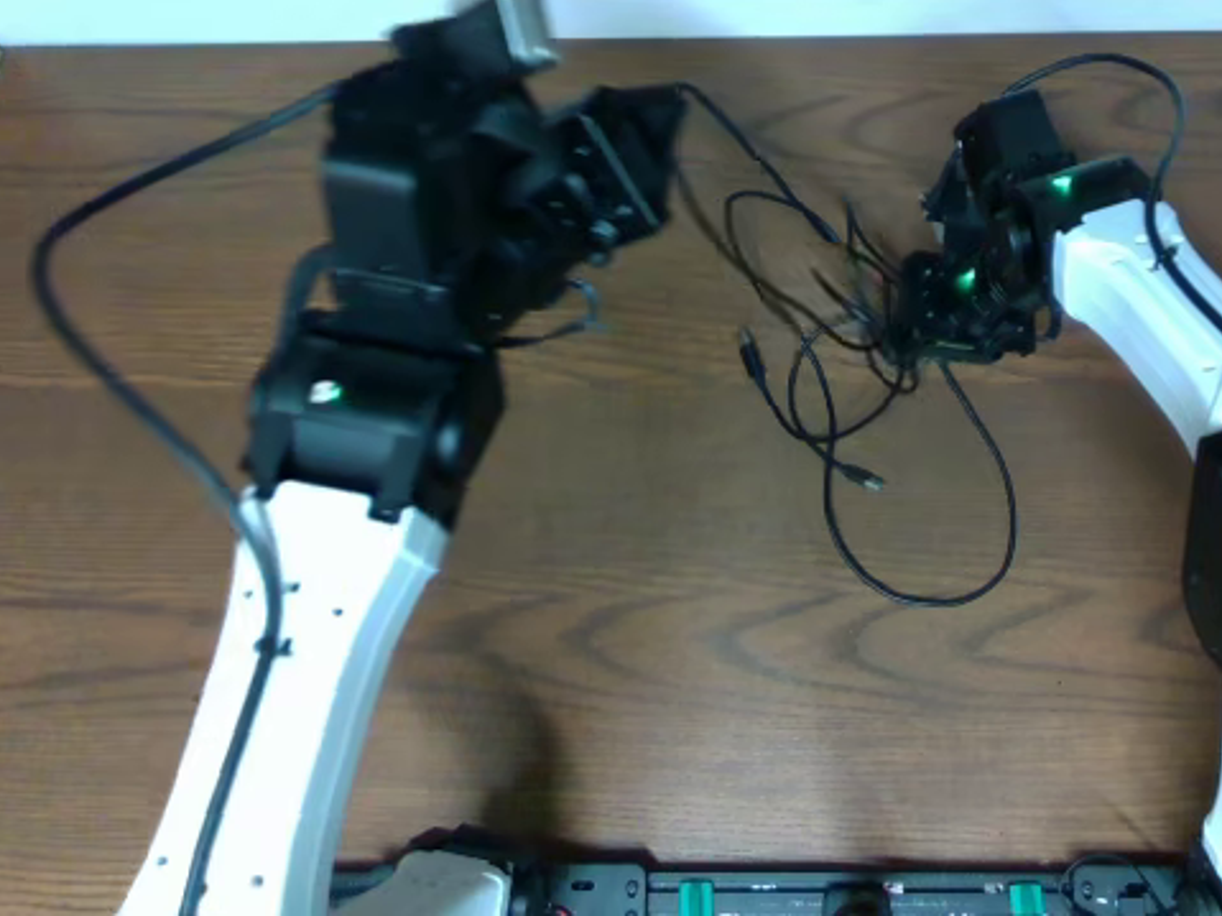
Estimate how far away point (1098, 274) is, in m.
0.61
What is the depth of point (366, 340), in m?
0.48
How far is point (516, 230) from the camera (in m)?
0.51
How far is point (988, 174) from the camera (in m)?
0.74
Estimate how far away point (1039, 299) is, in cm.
75.1
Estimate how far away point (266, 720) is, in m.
0.41
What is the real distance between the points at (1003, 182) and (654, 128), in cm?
23.3
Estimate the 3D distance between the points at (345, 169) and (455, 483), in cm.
12.8
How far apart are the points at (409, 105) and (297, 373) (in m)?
0.11
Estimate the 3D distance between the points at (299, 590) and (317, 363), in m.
0.09
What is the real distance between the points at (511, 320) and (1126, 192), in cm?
34.9
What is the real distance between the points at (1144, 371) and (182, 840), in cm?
47.7
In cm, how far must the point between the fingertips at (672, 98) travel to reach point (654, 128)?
2.1
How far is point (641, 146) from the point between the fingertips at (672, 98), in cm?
3.3
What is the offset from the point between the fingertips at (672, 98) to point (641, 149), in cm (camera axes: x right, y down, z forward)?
-1.5, 3.0, -1.1
